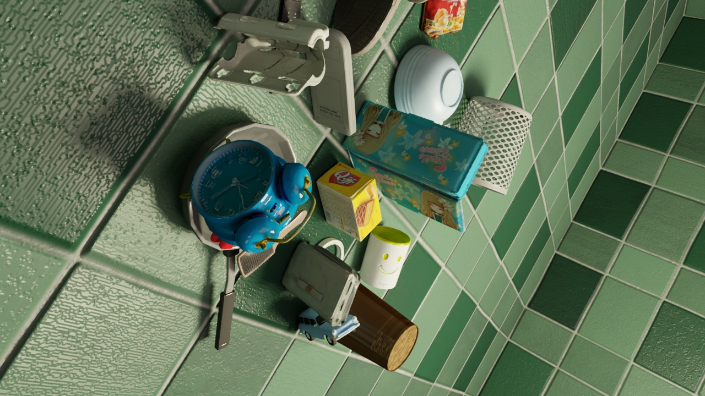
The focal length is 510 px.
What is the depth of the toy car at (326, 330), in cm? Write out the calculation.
Opposite edges: (298, 316), (359, 326)
Physical span parallel to the image plane ~ 11.0 cm
Span in the image = sqrt((359 - 298)**2 + (326 - 316)**2) = 62 px
Depth = focal length * physical span / span in the image = 510 * 11.0 / 62 = 90.5 cm
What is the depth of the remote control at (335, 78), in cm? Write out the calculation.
Opposite edges: (330, 28), (335, 131)
Physical span parallel to the image plane ~ 14.5 cm
Span in the image = sqrt((335 - 330)**2 + (131 - 28)**2) = 103 px
Depth = focal length * physical span / span in the image = 510 * 14.5 / 103 = 71.8 cm
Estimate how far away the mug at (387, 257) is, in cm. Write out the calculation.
Opposite edges: (393, 228), (376, 288)
Physical span parallel to the image plane ~ 12.8 cm
Span in the image = sqrt((393 - 376)**2 + (288 - 228)**2) = 62 px
Depth = focal length * physical span / span in the image = 510 * 12.8 / 62 = 105.3 cm
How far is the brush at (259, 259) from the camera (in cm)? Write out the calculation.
Opposite edges: (238, 267), (307, 215)
Physical span parallel to the image plane ~ 12.6 cm
Span in the image = sqrt((307 - 238)**2 + (267 - 215)**2) = 86 px
Depth = focal length * physical span / span in the image = 510 * 12.6 / 86 = 74.7 cm
